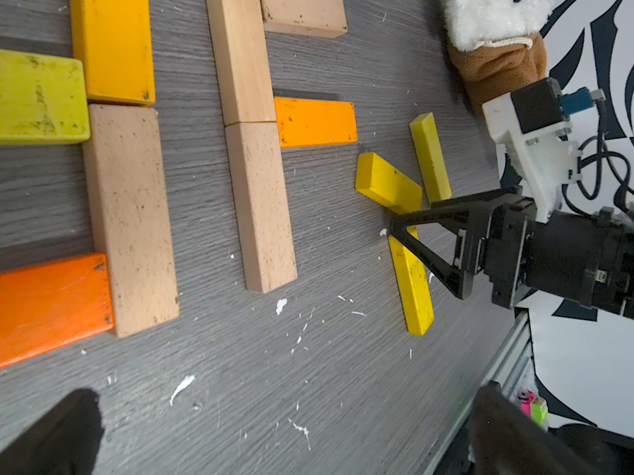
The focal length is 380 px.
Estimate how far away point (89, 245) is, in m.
0.16
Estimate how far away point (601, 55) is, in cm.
57.1
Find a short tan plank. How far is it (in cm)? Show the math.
Position in the image: (125, 175)
Opposite edges: (92, 222), (169, 213)
Apparent span = sqrt((169 - 92)^2 + (222 - 213)^2) = 78 px
Actual span ≈ 3.1 cm
Distance from the camera = focal length * actual span / apparent span = 380 * 3.1 / 78 = 15.1 cm
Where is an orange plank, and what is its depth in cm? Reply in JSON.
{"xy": [312, 123], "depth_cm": 25.8}
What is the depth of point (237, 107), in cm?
21.0
